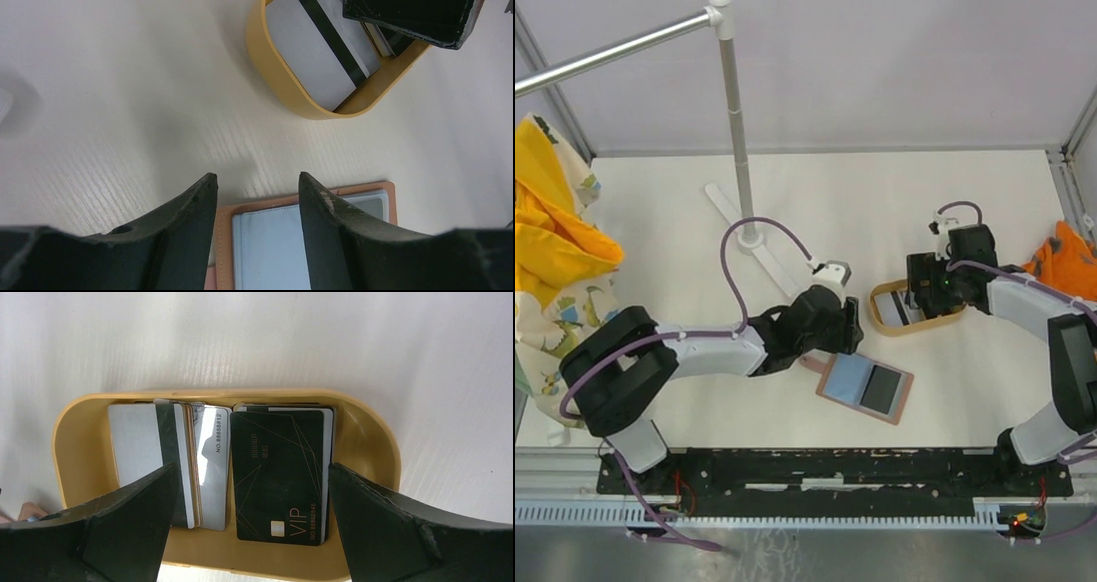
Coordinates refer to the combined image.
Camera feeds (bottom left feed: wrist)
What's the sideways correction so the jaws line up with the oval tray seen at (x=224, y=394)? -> 1.6 centimetres left
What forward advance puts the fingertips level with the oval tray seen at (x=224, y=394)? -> around 3.4 centimetres
